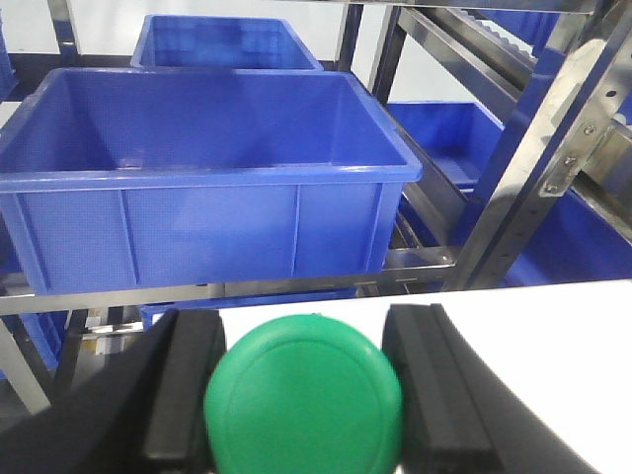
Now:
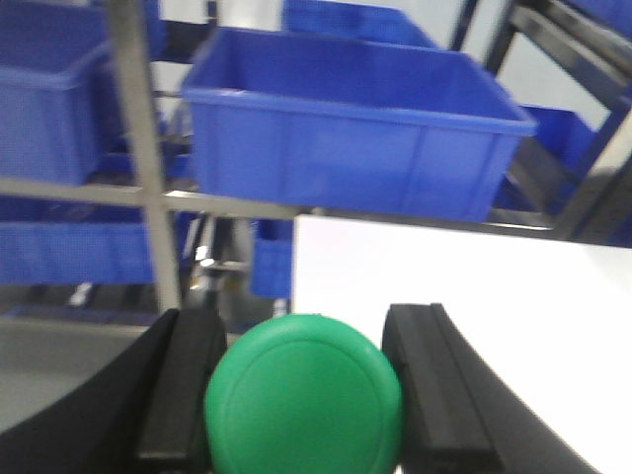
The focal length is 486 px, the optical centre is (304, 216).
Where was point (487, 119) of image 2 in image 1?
[366, 169]
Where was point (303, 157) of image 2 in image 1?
[158, 236]
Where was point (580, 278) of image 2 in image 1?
[490, 336]
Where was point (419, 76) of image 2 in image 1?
[300, 103]
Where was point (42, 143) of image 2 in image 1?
out of view
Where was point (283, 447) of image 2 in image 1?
moved
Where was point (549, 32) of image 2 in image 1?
[433, 34]
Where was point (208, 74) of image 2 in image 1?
[29, 143]
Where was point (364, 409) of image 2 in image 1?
moved
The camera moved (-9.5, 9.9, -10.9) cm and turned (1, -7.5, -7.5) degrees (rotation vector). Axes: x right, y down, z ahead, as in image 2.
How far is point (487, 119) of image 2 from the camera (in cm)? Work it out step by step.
In image 1: (366, 169)
Lens distortion: small
Corrected for the turn = (366, 169) rotated by (-1, 7.5, 7.5) degrees = (437, 189)
Parallax in y = 189 - 119 = 70 px
Pixels from centre = 189 - 216 = -27 px
Depth = (focal length × move down - pixels from centre × move ahead) / parallax = (486 × 9.9 - (-27) × (-10.9)) / 70 = (4811.4 - 294.3) / 70 = 4517.1 / 70 = 64.5 cm
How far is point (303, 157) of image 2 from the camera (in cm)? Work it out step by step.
In image 1: (158, 236)
Lens distortion: small
Corrected for the turn = (158, 236) rotated by (-1, 7.5, 7.5) degrees = (223, 229)
Parallax in x = 223 - 303 = -80 px
Pixels from centre = 223 - 304 = -81 px
Depth = (focal length × move right - pixels from centre × move ahead) / parallax = (486 × (-9.5) - (-81) × (-10.9)) / (-80) = (-4617 - 882.9) / (-80) = -5499.9 / (-80) = 68.7 cm
